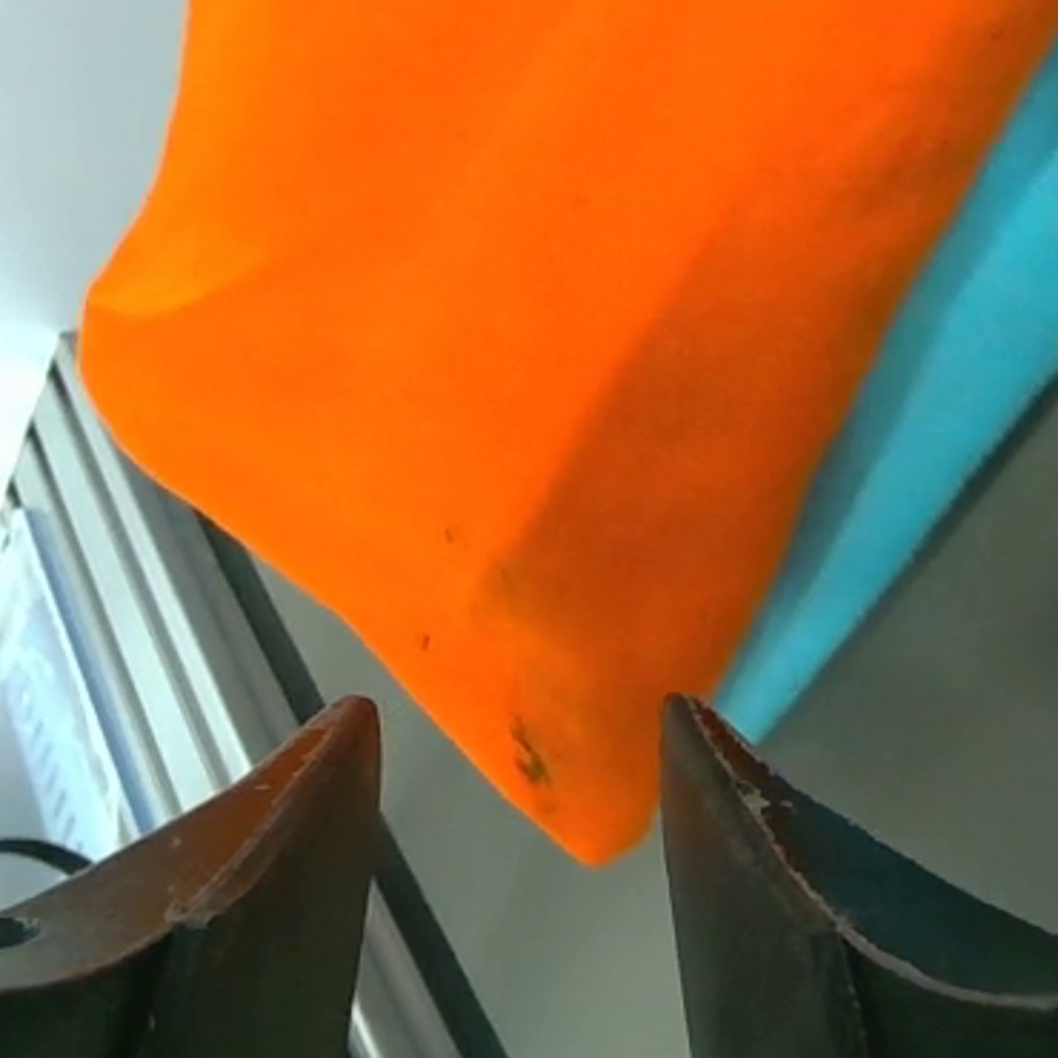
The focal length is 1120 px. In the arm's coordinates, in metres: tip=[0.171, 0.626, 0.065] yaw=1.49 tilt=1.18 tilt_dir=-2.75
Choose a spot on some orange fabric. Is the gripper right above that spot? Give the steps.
Orange fabric: at (561, 175)
Going straight down, the gripper lands at: (596, 713)
Gap right in the image ≈ 0.012 m, after correcting for the viewing angle (in raw pixels, the point is left of the landing spot)
Gap up in the image ≈ 0.069 m
Image right, in the arm's axes = (cos(yaw), sin(yaw)) = (cos(1.49), sin(1.49)) = (0.081, 0.997)
Image up, in the arm's axes = (-sin(yaw), cos(yaw)) = (-0.997, 0.081)
Move = gap right × image right + gap up × image up = 0.012 × (0.081, 0.997) + 0.069 × (-0.997, 0.081) = (-0.068, 0.018) m
Target = tip + move = (0.171, 0.626) + (-0.068, 0.018) = (0.103, 0.644) m
Distance to move = √((-0.068)² + 0.018²) = 0.070 m
Lined up (within 0.02 m)? 0.070 ≥ 0.02, so no
